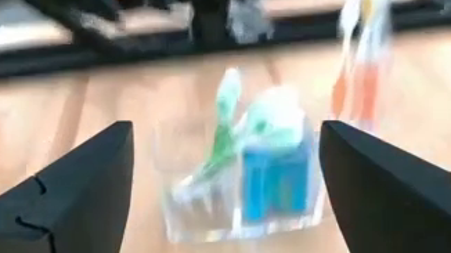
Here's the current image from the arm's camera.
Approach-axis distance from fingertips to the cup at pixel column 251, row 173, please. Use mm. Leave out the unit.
186

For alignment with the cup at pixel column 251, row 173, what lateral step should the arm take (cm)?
right 3.9

